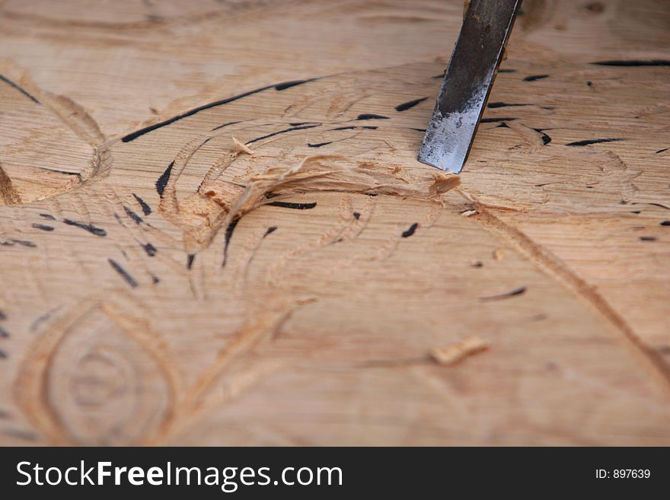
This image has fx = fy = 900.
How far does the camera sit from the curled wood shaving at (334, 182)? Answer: around 371 millimetres
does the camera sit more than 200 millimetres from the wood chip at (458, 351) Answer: yes
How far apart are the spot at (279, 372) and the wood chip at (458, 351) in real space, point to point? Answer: around 62 millimetres
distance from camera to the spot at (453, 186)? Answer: around 371 millimetres
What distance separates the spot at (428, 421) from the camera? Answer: around 294 millimetres
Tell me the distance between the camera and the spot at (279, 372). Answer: around 304 millimetres
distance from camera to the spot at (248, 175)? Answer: around 373 millimetres
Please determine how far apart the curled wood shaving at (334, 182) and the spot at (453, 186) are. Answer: around 49 millimetres
